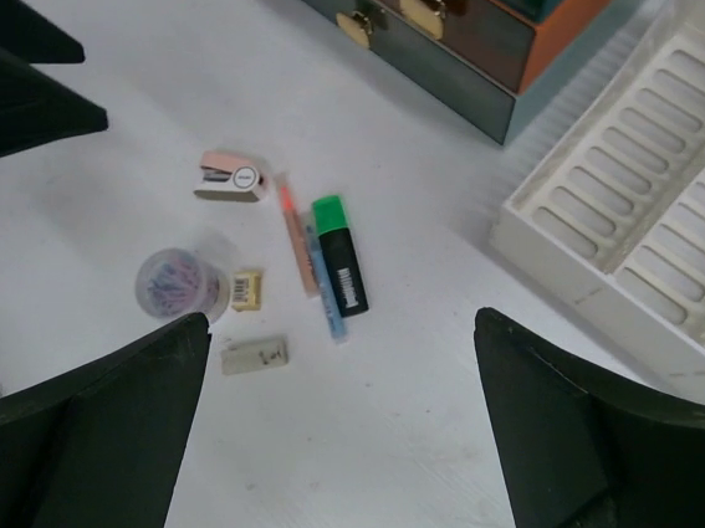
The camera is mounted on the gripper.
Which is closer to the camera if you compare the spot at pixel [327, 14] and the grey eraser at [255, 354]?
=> grey eraser at [255, 354]
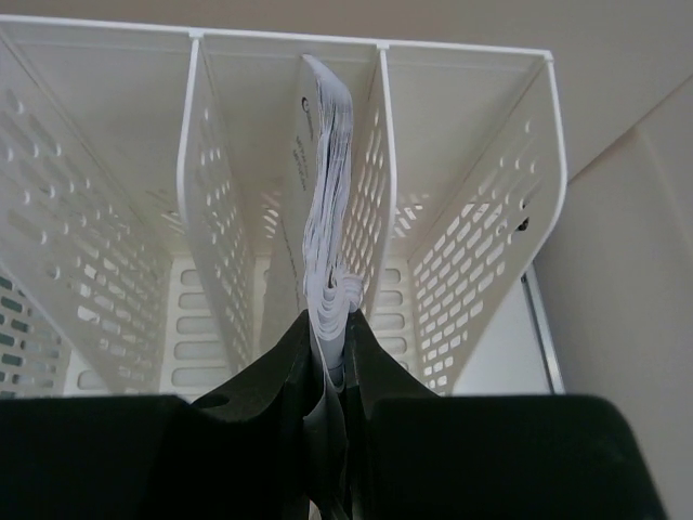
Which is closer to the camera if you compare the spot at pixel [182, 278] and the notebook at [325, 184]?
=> notebook at [325, 184]
